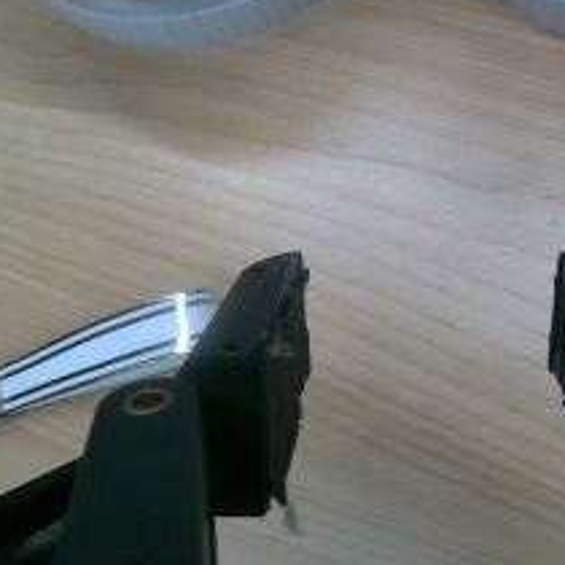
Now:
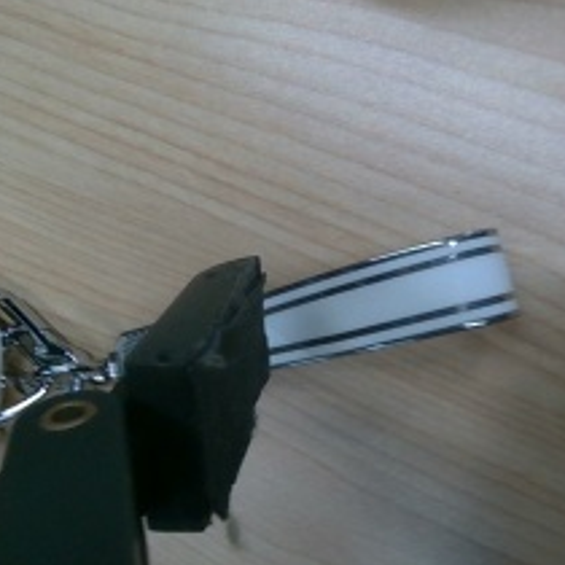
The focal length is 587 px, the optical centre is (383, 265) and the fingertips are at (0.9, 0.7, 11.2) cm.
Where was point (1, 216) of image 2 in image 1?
out of view
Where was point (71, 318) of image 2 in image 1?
out of view
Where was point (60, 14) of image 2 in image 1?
out of view
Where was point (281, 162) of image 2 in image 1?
[83, 250]
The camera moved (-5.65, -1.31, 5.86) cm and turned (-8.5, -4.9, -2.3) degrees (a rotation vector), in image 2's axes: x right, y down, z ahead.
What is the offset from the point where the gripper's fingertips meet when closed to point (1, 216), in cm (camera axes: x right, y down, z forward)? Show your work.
Match in image 1: out of view, so can't triangulate
Depth: about 15.2 cm
Right of the camera = (x - centre x) * depth / focal length = (1 - 383) * 15.2 / 587 = -9.9 cm
Down from the camera = (y - centre y) * depth / focal length = (216 - 265) * 15.2 / 587 = -1.3 cm
From the fingertips = (right, down, depth) - fingertips = (-9.9, -1.3, 15.2) - (0.9, 0.7, 11.2) = (-10.8, -2.0, 4.0) cm
Would the fingertips close on that exact spot? no
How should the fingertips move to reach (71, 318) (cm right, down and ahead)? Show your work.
Match in image 1: out of view, so can't triangulate
Depth: about 14.6 cm
Right of the camera = (x - centre x) * depth / focal length = (71 - 383) * 14.6 / 587 = -7.8 cm
Down from the camera = (y - centre y) * depth / focal length = (318 - 265) * 14.6 / 587 = 1.3 cm
From the fingertips = (right, down, depth) - fingertips = (-7.8, 1.3, 14.6) - (0.9, 0.7, 11.2) = (-8.7, 0.6, 3.4) cm
Would the fingertips close on that exact spot? no
